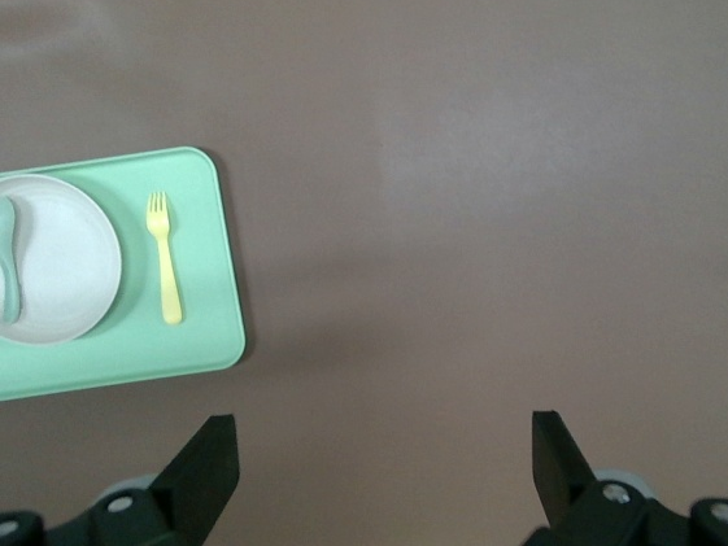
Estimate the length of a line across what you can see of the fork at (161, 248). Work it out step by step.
Real size ≈ 15.5 cm
Opposite edges: (154, 193), (171, 323)
Apparent size = √((171 - 154)² + (323 - 193)²) = 131 px
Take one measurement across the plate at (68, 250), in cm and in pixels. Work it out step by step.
Real size ≈ 19.0 cm
Opposite edges: (60, 180), (60, 341)
Apparent size = 341 - 180 = 161 px
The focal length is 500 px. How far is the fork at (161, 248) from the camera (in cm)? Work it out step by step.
Distance from the camera = focal length × real size / apparent size = 500 × 15.5 / 131 = 59.2 cm
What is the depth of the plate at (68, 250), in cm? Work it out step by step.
Distance from the camera = focal length × real size / apparent size = 500 × 19.0 / 161 = 59.0 cm
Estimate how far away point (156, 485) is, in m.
0.12
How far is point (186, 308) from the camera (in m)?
0.59
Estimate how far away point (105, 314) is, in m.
0.59
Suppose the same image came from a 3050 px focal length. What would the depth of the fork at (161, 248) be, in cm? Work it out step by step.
Distance from the camera = focal length × real size / apparent size = 3050 × 15.5 / 131 = 360.9 cm
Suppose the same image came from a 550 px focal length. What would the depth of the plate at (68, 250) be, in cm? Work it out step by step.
Distance from the camera = focal length × real size / apparent size = 550 × 19.0 / 161 = 64.9 cm
